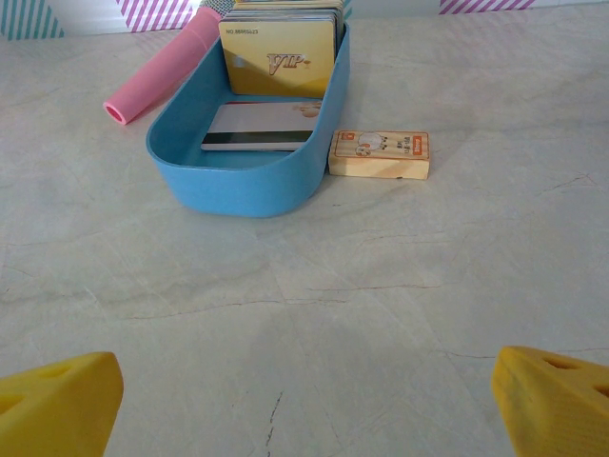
Q: Is the fingertip distance to the blue tray @ (238, 194) shorter than 30 cm?
A: yes
